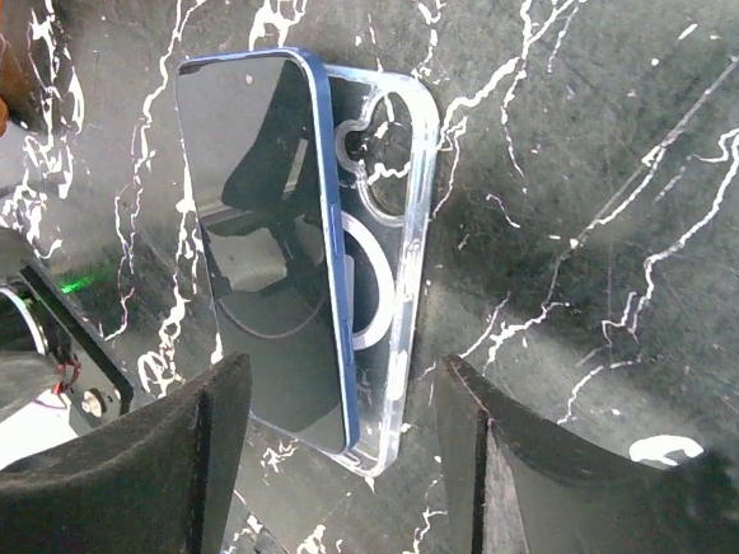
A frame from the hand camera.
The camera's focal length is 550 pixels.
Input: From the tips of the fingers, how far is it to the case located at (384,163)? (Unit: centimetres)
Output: 7.1
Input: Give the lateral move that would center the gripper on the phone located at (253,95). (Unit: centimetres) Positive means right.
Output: -2.8
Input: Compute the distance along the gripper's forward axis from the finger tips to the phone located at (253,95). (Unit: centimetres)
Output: 8.0
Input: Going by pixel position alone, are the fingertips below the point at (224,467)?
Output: no
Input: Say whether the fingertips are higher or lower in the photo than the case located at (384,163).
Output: lower
